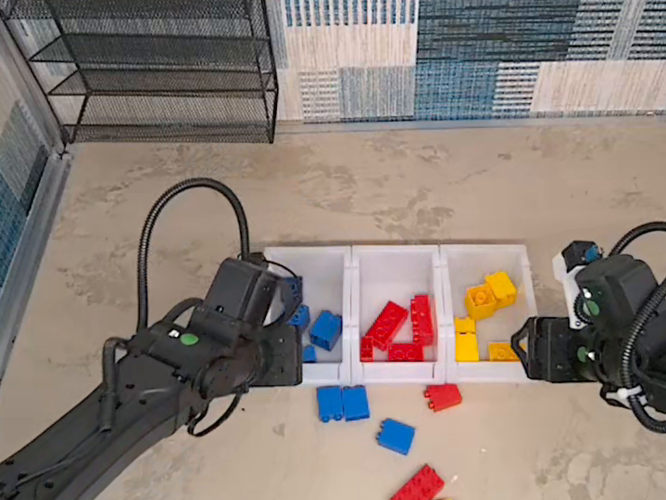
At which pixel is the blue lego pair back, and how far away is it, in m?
(347, 403), 0.899 m
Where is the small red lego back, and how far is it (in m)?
(440, 398), 0.907 m
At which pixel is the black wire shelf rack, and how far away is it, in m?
(131, 36), 1.115 m
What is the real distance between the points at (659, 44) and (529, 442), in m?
0.677
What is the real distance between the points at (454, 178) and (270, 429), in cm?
49.5
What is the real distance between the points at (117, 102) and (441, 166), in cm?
56.5
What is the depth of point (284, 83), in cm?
119.2
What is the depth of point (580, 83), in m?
1.215
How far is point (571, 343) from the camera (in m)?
0.724
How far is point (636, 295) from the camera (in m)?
0.617
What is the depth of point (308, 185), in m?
1.149
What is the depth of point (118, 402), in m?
0.531
